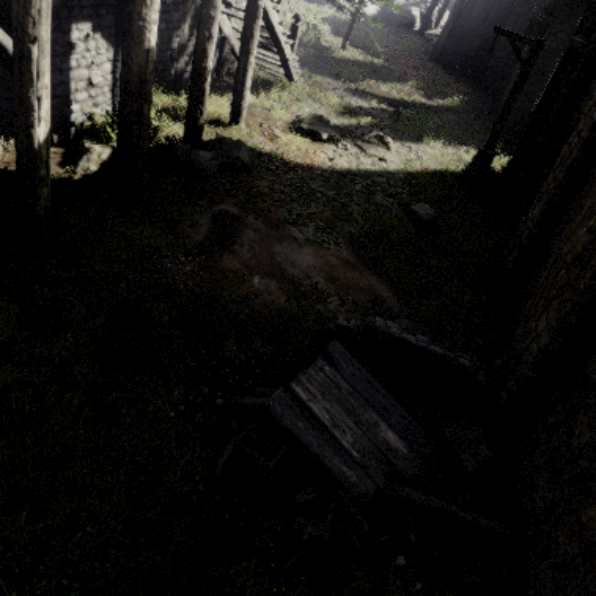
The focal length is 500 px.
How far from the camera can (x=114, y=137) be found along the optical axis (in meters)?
11.3

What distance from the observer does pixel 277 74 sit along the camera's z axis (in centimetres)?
1808

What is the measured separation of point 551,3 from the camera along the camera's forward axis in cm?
1791

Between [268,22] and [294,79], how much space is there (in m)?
3.68

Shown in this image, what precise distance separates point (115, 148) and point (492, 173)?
12449 mm

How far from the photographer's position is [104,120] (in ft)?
40.8

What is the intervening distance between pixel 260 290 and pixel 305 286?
3.24 ft

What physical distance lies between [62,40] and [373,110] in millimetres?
11551

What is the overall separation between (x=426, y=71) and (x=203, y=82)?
60.5 feet

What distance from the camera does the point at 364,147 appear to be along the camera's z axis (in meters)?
15.5

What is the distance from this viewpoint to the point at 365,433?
7.10 metres

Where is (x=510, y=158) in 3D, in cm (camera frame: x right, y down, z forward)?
(781, -517, 1715)

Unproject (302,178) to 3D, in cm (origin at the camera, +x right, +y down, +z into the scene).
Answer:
(18, -327, 1328)

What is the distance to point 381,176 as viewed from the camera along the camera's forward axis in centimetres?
1457

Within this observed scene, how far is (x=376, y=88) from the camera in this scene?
2070cm

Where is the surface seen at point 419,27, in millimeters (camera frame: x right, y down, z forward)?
(8849, -19830, 33816)

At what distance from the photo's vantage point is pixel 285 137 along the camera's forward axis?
47.0 ft
